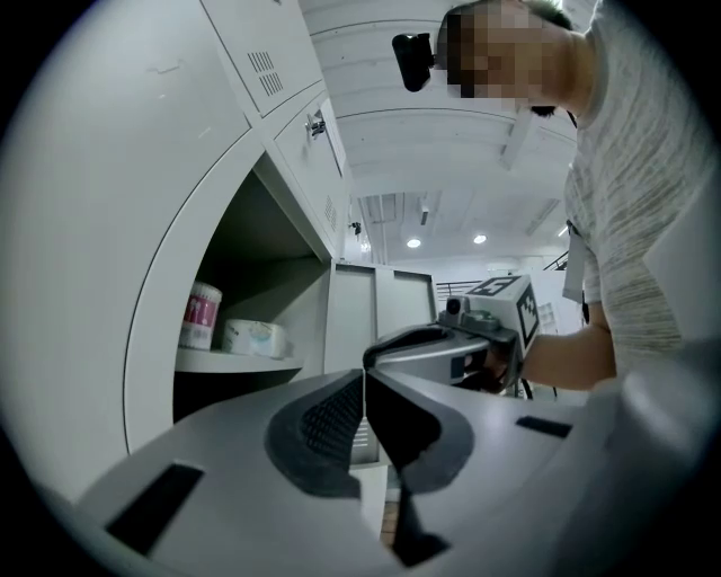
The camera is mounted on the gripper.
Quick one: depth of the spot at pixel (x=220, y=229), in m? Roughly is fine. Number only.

0.26

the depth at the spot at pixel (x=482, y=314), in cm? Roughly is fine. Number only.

13

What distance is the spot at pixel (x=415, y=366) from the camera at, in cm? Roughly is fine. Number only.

9

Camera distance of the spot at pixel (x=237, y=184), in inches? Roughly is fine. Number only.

5

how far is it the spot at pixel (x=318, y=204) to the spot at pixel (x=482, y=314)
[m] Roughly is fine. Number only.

0.32

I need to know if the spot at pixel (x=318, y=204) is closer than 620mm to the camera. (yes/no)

yes

